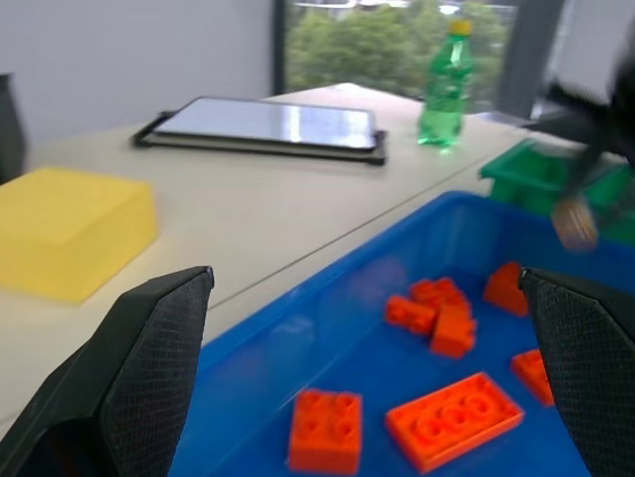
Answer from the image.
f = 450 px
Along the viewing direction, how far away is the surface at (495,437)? 8.7 inches
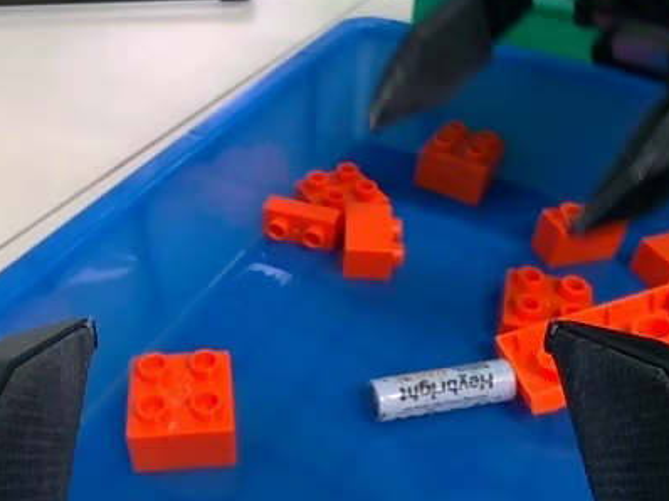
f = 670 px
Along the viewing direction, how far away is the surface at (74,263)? 7.1 inches
